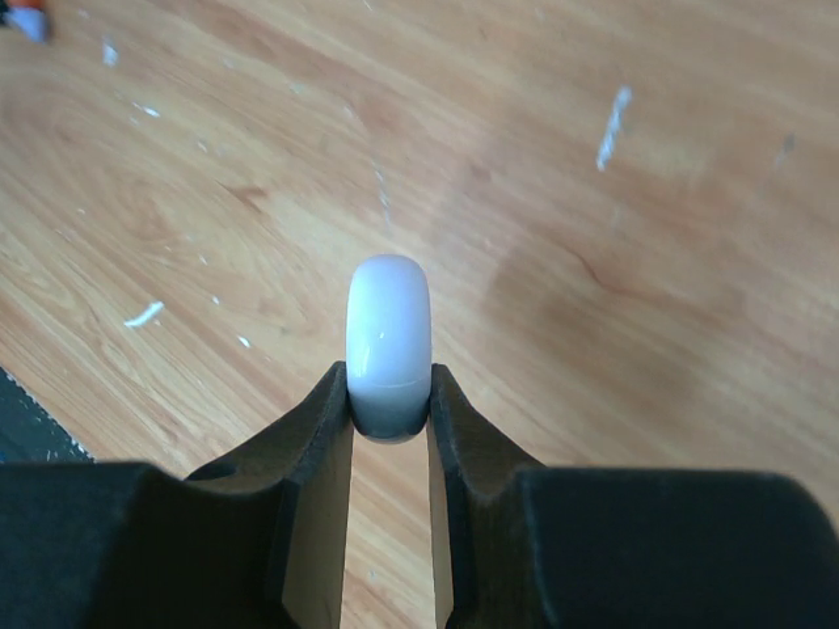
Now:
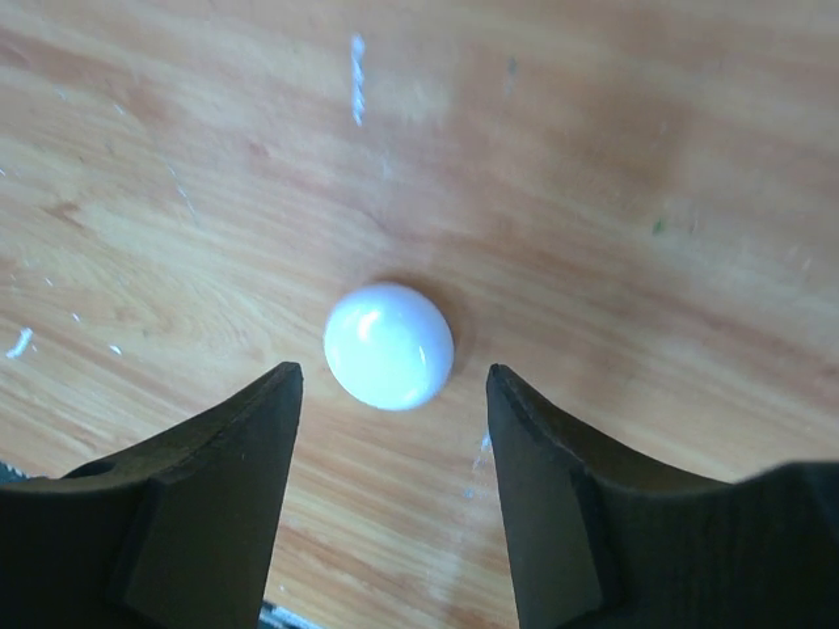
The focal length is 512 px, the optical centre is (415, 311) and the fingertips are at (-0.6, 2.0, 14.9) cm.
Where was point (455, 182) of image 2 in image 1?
[689, 245]
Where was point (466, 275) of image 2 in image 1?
[671, 342]
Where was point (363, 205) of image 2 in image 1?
[578, 248]
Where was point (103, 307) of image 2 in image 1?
[249, 296]
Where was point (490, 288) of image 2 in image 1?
[695, 361]
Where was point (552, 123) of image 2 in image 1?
[820, 207]
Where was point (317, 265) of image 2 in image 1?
[505, 299]
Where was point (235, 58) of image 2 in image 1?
[488, 86]
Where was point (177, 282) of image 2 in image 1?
[340, 286]
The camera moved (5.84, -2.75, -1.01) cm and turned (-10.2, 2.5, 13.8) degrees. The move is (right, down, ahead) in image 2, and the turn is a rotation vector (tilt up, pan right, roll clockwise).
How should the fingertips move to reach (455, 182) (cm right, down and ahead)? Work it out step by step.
In image 1: (689, 245)
Lens distortion: small
Corrected for the turn = (689, 245) rotated by (10.2, -2.5, -13.8) degrees = (639, 88)
Disparity in x = 639 - 455 = 184 px
Pixels from centre = 639 - 415 = 224 px
Depth = (focal length · move right - pixels from centre · move ahead) / disparity = (512 · 5.84 - 224 · (-1.01)) / 184 = (2990.08 - (-226.24)) / 184 = 3216.32 / 184 = 17.5 cm
Right of the camera = (x - centre x) · depth / focal length = (455 - 415) · 17.5 / 512 = 1.4 cm
Down from the camera = (y - centre y) · depth / focal length = (182 - 311) · 17.5 / 512 = -4.4 cm
From the fingertips = (right, down, depth) - fingertips = (1.4, -4.4, 17.5) - (-0.6, 2.0, 14.9) = (2.0, -6.4, 2.6) cm
If I closed now, would that point be between the fingertips? no
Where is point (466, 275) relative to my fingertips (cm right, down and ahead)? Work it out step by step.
In image 1: (671, 342)
Lens distortion: small
Corrected for the turn = (671, 342) rotated by (10.2, -2.5, -13.8) degrees = (637, 192)
Disparity in x = 637 - 466 = 171 px
Pixels from centre = 637 - 415 = 222 px
Depth = (focal length · move right - pixels from centre · move ahead) / disparity = (512 · 5.84 - 222 · (-1.01)) / 171 = (2990.08 - (-224.22)) / 171 = 3214.3 / 171 = 18.8 cm
Right of the camera = (x - centre x) · depth / focal length = (466 - 415) · 18.8 / 512 = 1.9 cm
Down from the camera = (y - centre y) · depth / focal length = (275 - 311) · 18.8 / 512 = -1.3 cm
From the fingertips = (right, down, depth) - fingertips = (1.9, -1.3, 18.8) - (-0.6, 2.0, 14.9) = (2.5, -3.3, 3.9) cm
If I closed now, would that point be between the fingertips? no
